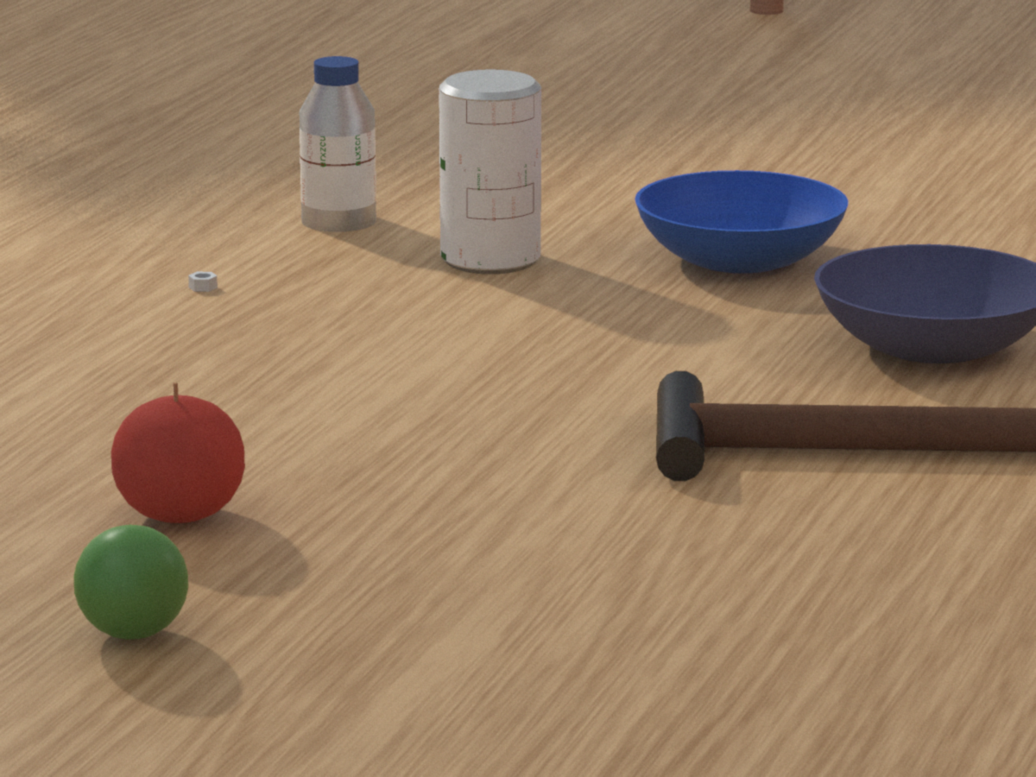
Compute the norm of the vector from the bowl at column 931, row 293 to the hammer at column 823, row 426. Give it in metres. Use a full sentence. The bowl at column 931, row 293 and the hammer at column 823, row 426 are 0.26 m apart.
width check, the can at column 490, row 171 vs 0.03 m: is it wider Yes.
